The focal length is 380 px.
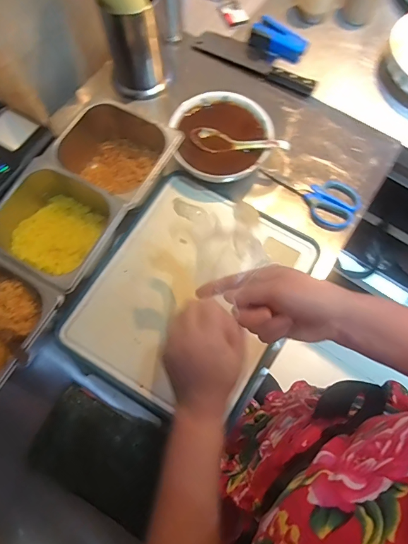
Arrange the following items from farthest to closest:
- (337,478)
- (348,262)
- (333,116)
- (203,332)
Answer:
(348,262) → (333,116) → (203,332) → (337,478)

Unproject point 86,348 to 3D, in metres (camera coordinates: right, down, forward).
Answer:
(-0.179, 0.117, 0.572)

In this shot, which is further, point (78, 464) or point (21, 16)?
point (21, 16)

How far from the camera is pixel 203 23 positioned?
83.9 centimetres

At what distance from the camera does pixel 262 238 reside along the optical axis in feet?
2.07

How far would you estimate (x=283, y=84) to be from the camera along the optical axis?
75.4 cm

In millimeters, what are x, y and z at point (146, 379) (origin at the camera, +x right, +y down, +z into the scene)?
(-85, 160, 559)

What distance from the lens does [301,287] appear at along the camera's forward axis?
1.140 ft

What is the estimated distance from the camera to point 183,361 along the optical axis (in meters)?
0.37

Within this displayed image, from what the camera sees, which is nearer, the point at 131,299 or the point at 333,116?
the point at 131,299

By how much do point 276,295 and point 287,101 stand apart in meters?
0.56

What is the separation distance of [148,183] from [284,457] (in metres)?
0.41

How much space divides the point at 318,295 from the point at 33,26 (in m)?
0.67

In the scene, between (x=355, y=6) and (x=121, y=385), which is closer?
(x=121, y=385)

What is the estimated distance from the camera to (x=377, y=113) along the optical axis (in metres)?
0.79

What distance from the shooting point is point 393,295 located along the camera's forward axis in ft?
4.16

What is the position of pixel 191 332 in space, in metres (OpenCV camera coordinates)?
(-0.013, 0.059, 0.365)

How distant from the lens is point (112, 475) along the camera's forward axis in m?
0.50

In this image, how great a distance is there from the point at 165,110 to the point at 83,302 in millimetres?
461

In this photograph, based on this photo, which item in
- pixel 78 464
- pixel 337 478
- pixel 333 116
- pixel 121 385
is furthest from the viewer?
pixel 333 116

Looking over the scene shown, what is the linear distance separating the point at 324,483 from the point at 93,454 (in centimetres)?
35.8

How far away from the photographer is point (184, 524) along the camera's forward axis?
1.110ft

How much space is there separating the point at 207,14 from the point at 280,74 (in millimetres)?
250
